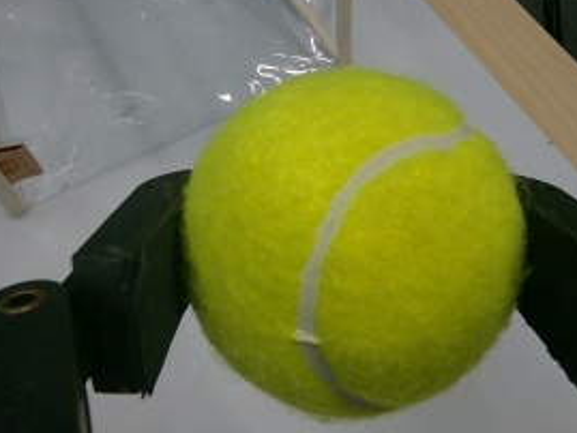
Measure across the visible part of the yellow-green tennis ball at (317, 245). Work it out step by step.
Real span ≈ 5.8 cm
Edge pixels: (189, 257), (522, 226)
Span in the image = √((522 − 189)² + (257 − 226)²) = 334 px
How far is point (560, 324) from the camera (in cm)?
7.8
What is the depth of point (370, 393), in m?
0.074
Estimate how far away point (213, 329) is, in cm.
8.1
